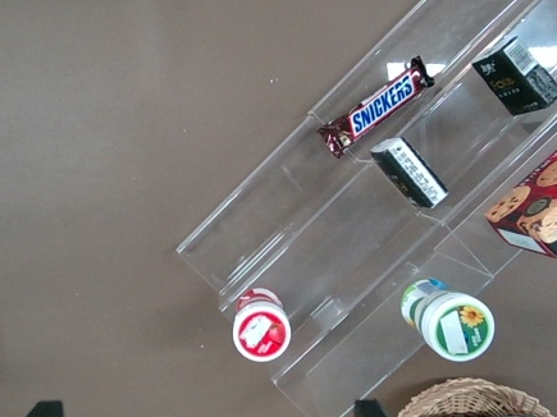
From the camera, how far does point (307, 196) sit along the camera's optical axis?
2.046ft

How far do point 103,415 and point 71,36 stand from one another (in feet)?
1.54

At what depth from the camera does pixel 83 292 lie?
24.29 inches

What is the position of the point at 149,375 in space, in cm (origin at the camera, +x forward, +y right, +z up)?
(62.5, -16.3, -21.2)

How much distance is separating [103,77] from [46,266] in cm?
24.2

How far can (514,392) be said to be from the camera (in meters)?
0.61

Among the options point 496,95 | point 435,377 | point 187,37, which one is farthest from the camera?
point 435,377

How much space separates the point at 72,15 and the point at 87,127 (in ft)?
0.42

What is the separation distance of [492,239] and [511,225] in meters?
0.13

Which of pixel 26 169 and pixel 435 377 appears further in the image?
pixel 435 377

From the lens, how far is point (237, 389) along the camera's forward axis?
2.071ft

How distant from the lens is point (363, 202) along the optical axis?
0.62 meters

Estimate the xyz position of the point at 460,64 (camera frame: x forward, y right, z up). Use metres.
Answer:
(0.583, 0.199, 0.158)

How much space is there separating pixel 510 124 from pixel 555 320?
248mm

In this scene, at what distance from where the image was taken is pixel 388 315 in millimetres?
571

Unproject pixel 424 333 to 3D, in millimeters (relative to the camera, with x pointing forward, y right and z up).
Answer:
(399, 113, -97)

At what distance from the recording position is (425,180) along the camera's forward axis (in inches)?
18.58

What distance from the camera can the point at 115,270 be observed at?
0.62 meters

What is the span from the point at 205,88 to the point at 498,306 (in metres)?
0.45

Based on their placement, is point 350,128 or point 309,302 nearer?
point 350,128

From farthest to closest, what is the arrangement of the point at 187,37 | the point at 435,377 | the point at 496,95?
the point at 435,377, the point at 187,37, the point at 496,95

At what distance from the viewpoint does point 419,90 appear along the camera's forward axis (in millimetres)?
540
